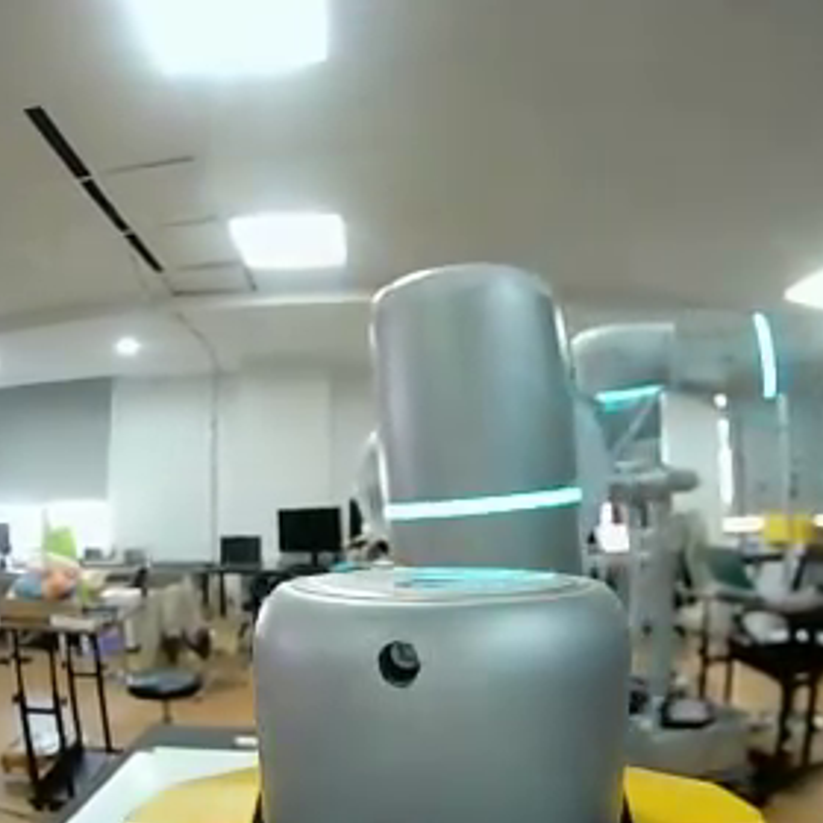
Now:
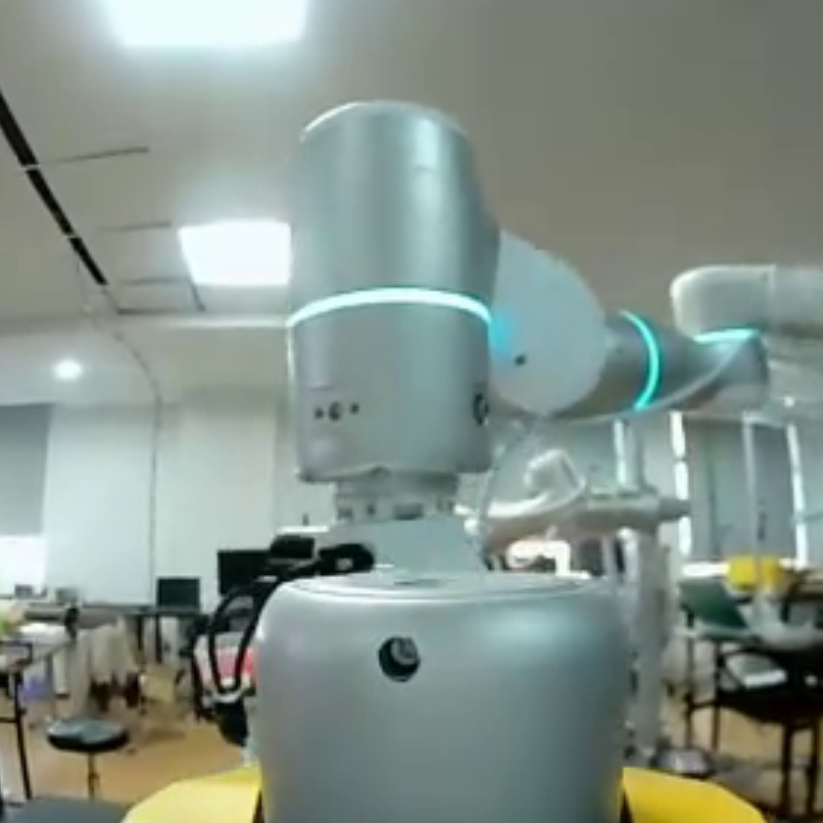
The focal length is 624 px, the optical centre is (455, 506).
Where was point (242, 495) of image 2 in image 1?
[301, 455]
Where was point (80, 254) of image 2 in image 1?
[136, 247]
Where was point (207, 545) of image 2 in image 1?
[268, 503]
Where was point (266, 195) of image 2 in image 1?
[311, 189]
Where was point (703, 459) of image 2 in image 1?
[739, 419]
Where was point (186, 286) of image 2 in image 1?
[239, 269]
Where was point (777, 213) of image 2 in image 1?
[796, 191]
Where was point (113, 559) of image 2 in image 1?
[177, 519]
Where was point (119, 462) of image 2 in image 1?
[180, 427]
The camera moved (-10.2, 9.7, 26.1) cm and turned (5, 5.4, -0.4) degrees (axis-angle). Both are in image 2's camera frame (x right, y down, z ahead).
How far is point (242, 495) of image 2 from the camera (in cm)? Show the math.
Same point in image 1: (301, 455)
Lens distortion: too large to triangulate
Depth ≈ 463.1 cm
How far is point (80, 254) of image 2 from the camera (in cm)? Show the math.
Same point in image 1: (136, 247)
Lens distortion: too large to triangulate
Depth ≈ 263.9 cm
